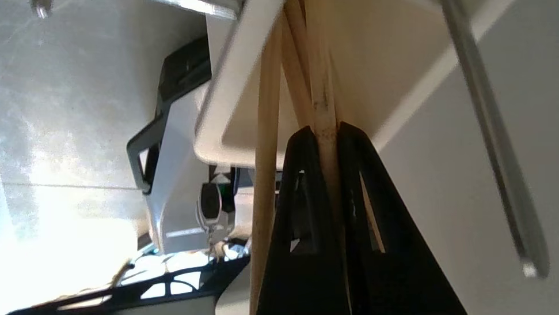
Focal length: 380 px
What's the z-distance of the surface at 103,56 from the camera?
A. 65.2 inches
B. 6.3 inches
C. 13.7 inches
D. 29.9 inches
D. 29.9 inches
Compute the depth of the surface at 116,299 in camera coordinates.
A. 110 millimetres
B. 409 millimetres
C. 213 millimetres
B. 409 millimetres
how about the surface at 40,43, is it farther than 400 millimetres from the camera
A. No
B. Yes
B. Yes
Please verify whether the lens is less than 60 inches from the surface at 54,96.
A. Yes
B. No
A. Yes
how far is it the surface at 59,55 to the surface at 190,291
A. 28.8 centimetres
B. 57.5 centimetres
B. 57.5 centimetres
